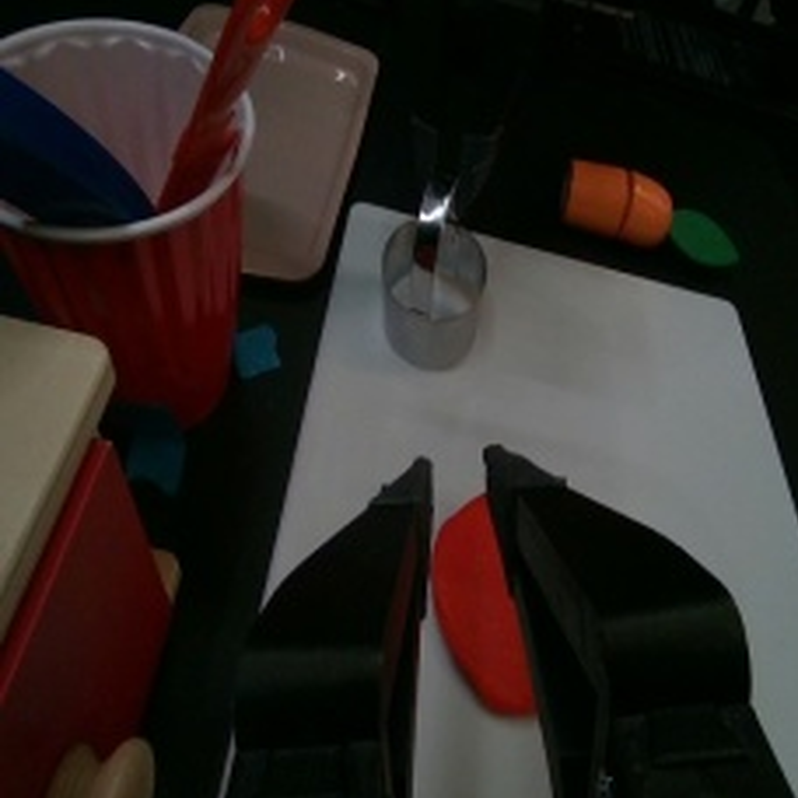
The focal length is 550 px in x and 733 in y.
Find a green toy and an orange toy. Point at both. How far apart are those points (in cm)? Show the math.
Green toy: at (708, 239), depth ≈ 39.1 cm
Orange toy: at (621, 197), depth ≈ 36.3 cm
Gap across the image ≈ 7.4 cm
Depth gap = 39.1 − 36.3 = 2.8 cm
Distance = √(gap across the image² + depth gap²) = √(7.4² + 2.8²) = 7.9 cm
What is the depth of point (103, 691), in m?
0.155
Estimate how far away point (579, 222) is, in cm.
37.1
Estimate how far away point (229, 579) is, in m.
0.226
